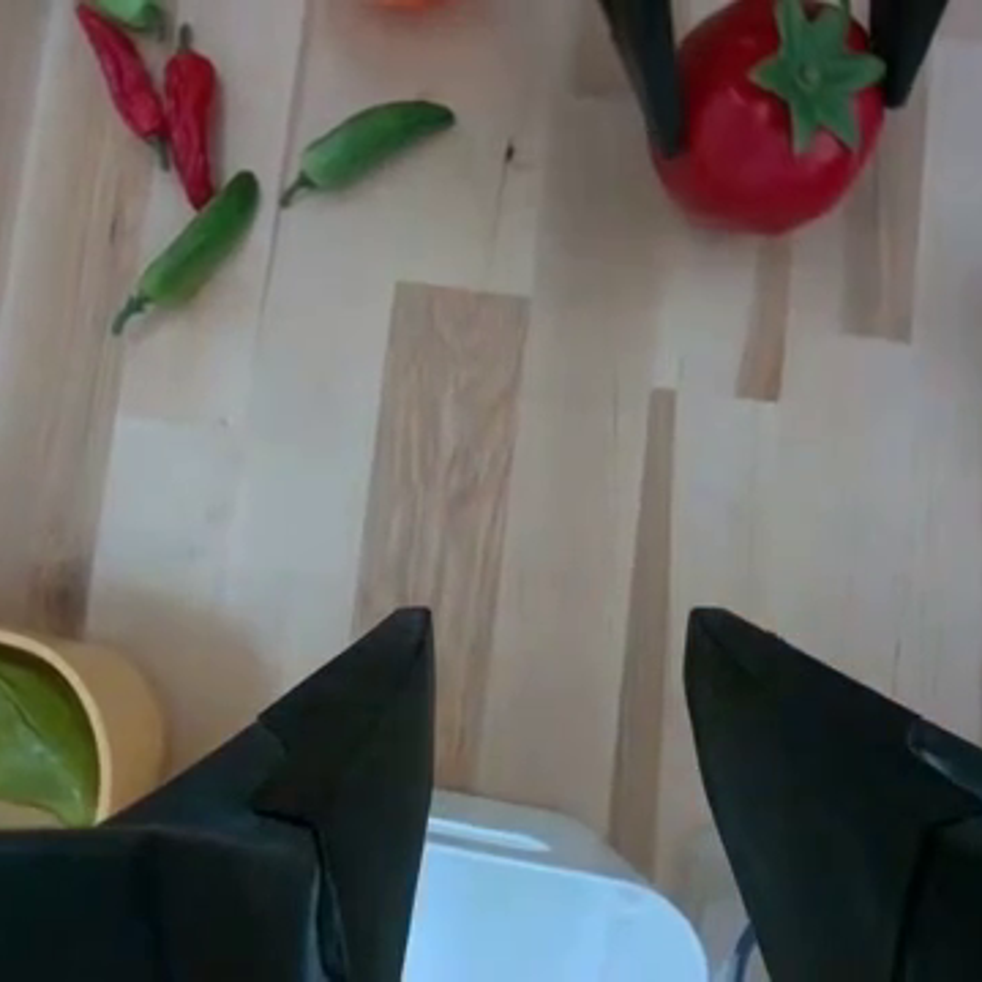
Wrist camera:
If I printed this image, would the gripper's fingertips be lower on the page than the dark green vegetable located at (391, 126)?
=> yes
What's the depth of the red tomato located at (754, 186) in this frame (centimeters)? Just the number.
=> 25.6
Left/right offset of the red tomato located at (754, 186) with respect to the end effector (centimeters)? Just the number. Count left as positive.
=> -6.9
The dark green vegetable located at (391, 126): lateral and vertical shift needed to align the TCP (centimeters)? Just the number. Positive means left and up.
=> [4.1, 7.2]
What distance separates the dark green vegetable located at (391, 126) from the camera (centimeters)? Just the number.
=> 29.4
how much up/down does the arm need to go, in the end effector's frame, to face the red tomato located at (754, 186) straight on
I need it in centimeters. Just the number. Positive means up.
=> 5.4
